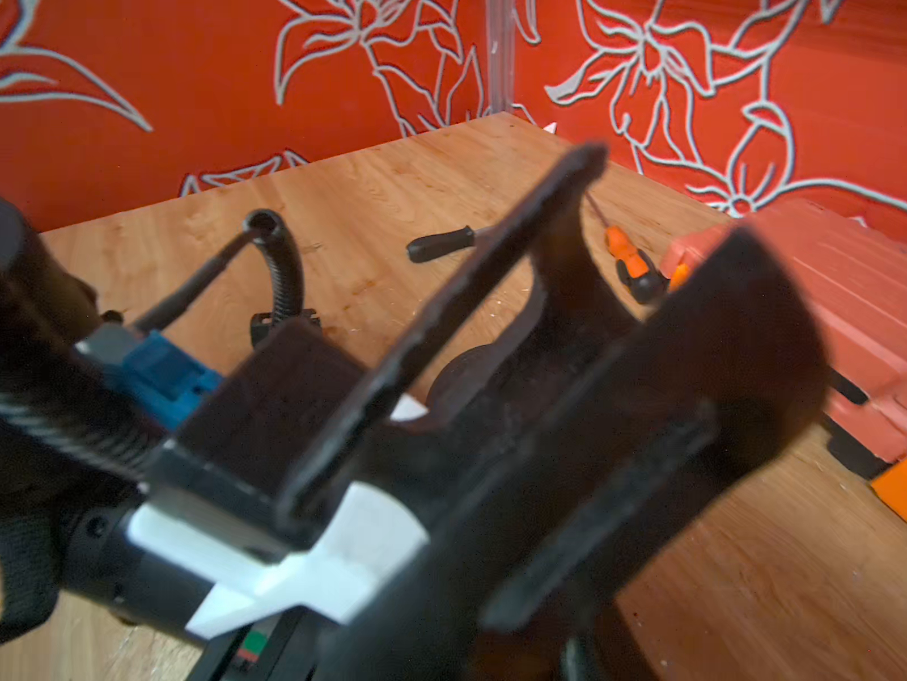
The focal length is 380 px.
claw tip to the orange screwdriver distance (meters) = 0.308
